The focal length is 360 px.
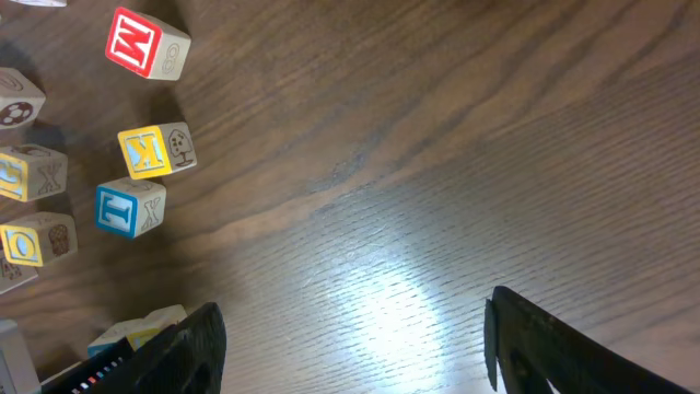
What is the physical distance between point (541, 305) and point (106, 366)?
0.304 meters

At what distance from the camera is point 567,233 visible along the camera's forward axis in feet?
0.734

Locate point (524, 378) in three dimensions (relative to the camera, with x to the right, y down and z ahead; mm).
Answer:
(41, 42, 81)

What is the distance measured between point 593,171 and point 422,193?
0.102 m

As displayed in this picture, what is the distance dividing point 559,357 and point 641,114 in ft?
0.663

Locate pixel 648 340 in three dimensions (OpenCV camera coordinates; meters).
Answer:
(0.201, 0.097, 0.234)

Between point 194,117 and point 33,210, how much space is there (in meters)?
0.164

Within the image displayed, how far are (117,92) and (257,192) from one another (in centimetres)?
11.8

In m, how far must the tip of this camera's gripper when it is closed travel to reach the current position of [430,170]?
0.151

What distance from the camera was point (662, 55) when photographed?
0.192 metres

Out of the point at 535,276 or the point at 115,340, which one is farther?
the point at 115,340

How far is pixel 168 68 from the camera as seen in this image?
22.0 cm

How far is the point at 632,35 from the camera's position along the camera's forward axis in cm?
19.2

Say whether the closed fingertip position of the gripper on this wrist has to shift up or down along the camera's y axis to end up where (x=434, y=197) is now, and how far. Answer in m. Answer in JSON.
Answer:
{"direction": "up", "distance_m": 0.033}

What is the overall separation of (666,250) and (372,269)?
0.602 ft

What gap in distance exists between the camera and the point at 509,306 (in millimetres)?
84

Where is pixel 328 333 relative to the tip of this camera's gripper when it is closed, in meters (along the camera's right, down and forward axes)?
(-0.013, 0.070, 0.174)

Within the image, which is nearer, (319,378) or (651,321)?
(651,321)

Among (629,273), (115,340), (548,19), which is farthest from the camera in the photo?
(115,340)

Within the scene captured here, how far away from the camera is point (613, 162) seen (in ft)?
0.686

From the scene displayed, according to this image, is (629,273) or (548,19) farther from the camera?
(629,273)

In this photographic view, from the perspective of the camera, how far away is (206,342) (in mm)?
84

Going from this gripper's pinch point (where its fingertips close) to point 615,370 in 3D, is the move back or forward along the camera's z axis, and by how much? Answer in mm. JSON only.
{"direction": "back", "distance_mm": 39}

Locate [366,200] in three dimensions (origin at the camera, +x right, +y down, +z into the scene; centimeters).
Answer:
(1.4, 0.4, 23.7)

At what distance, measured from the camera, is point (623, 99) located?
200mm

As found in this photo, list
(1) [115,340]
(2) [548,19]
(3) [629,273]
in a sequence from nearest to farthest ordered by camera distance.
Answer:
(2) [548,19] < (3) [629,273] < (1) [115,340]

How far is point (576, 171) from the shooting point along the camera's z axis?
0.213 metres
